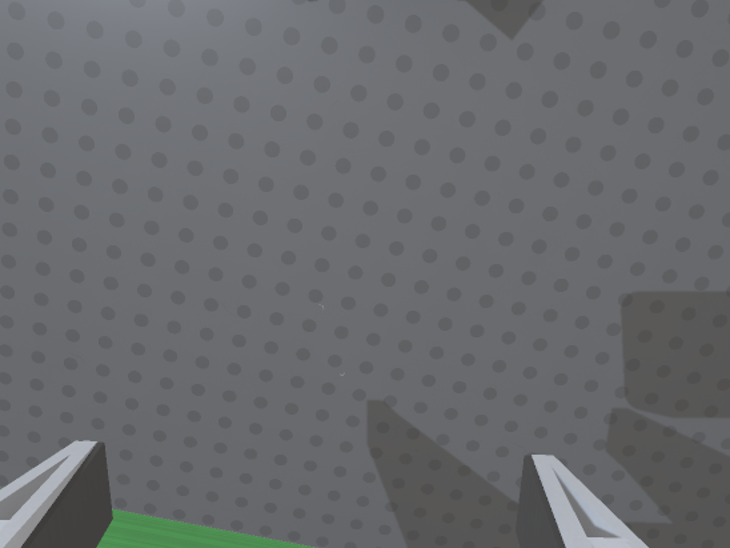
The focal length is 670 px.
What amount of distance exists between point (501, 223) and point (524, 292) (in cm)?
2.7

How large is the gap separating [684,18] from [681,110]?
0.091ft

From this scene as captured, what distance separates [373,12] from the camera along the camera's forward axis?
0.684 ft

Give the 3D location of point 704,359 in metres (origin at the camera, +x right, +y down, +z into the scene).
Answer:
(0.126, 0.032, 0.246)

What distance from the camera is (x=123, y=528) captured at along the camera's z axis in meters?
0.60

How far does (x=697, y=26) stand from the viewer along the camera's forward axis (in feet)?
0.68

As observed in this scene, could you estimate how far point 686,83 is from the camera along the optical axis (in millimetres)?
212

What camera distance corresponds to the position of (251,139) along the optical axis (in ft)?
0.73

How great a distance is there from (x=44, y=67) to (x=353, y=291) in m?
0.12

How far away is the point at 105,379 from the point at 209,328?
1.83 inches

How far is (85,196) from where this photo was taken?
23.2 centimetres

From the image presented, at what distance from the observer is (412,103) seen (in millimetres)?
217

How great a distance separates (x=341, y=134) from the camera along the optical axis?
222mm

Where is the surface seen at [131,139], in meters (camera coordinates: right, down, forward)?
(-0.077, -0.044, 0.224)

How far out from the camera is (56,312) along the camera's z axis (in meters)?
0.25

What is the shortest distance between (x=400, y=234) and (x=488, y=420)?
8.3cm

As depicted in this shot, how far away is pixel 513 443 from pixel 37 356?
184 millimetres

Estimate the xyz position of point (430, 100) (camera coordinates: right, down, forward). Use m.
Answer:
(0.021, -0.056, 0.217)
